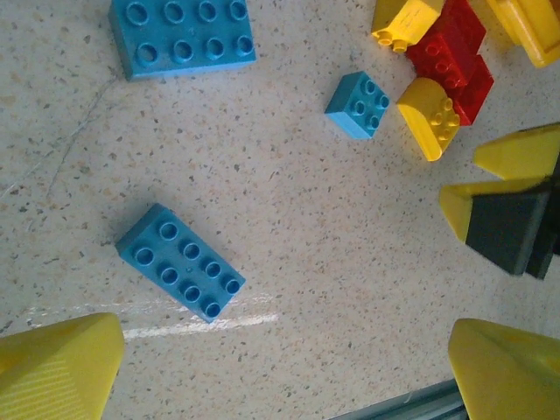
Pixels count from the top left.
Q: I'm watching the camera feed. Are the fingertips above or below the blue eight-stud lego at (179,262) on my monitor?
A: Below.
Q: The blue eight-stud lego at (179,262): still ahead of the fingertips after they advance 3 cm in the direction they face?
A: Yes.
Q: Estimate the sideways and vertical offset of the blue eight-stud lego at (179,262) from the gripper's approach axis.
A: Left by 0.054 m; down by 0.031 m.
